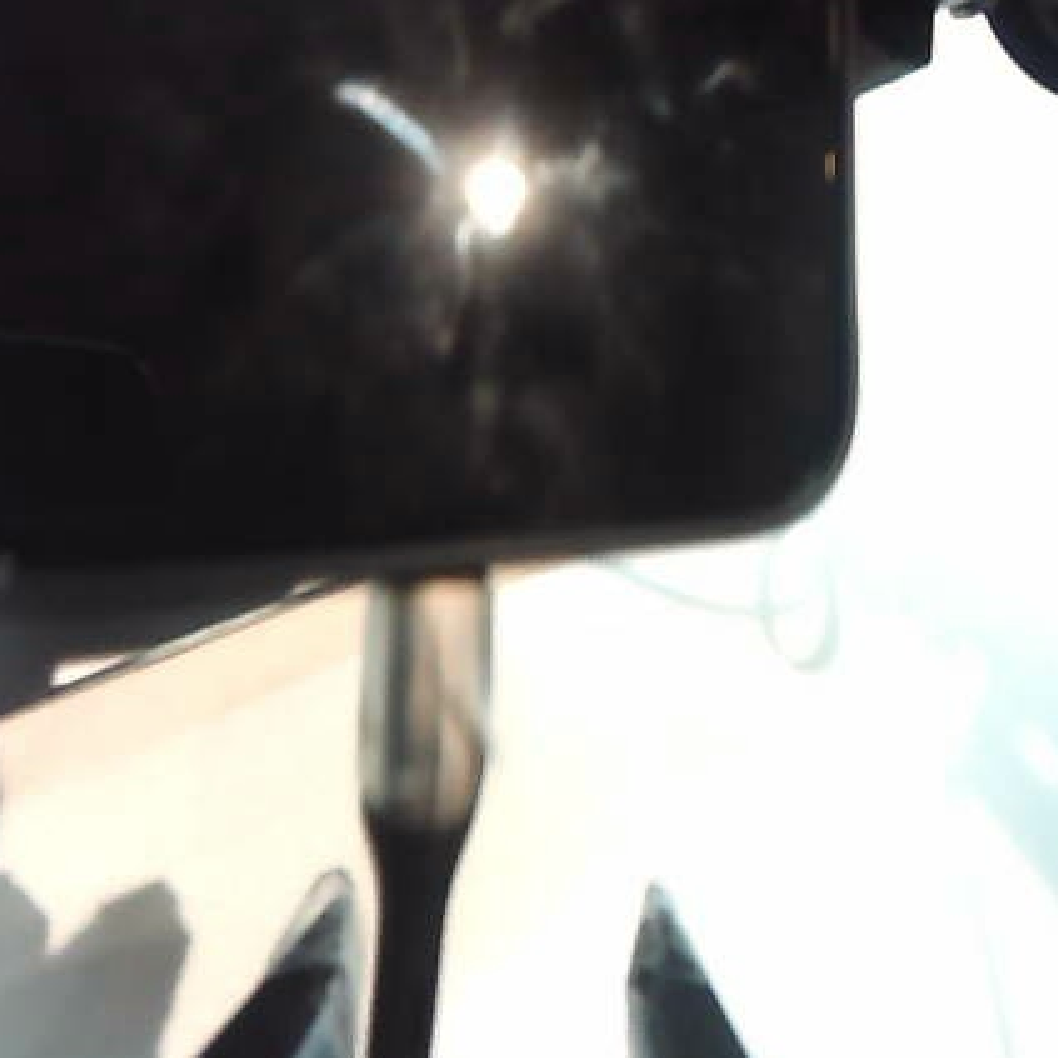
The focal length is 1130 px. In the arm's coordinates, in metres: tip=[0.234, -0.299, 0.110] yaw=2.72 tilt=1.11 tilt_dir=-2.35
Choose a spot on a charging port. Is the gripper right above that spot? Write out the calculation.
Charging port: at (426, 559)
Spot straight below the gripper: (184, 984)
Offset right in the image ~ -0.019 m (as if seen from straight overhead; perspective puts the point's pixel right of the landing spot)
Offset up in the image ~ 0.022 m
Image right, in the arm's axes = (cos(yaw), sin(yaw)) = (cos(2.72), sin(2.72)) = (-0.912, 0.409)
Image up, in the arm's axes = (-sin(yaw), cos(yaw)) = (-0.409, -0.912)
Move = offset right * image right + offset up * image up = -0.019 * (-0.912, 0.409) + 0.022 * (-0.409, -0.912) = (0.008, -0.028) m
New position = tip + move = (0.234, -0.299) + (0.008, -0.028) = (0.242, -0.327) m
Distance to move = sqrt(0.008**2 + (-0.028)**2) = 0.029 m
Lined up (within 0.02 m)? 0.029 >= 0.02, so no
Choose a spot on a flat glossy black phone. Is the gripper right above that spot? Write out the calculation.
Flat glossy black phone: at (338, 201)
Spot straight below the gripper: (184, 984)
Offset right in the image ~ -0.032 m (as if seen from straight overhead; perspective puts the point's pixel right of the landing spot)
Offset up in the image ~ 0.042 m
Image right, in the arm's axes = (cos(yaw), sin(yaw)) = (cos(2.72), sin(2.72)) = (-0.912, 0.409)
Image up, in the arm's axes = (-sin(yaw), cos(yaw)) = (-0.409, -0.912)
Move = offset right * image right + offset up * image up = -0.032 * (-0.912, 0.409) + 0.042 * (-0.409, -0.912) = (0.012, -0.051) m
New position = tip + move = (0.234, -0.299) + (0.012, -0.051) = (0.246, -0.350) m
Distance to move = sqrt(0.012**2 + (-0.051)**2) = 0.052 m
Lined up (within 0.02 m)? 0.052 >= 0.02, so no
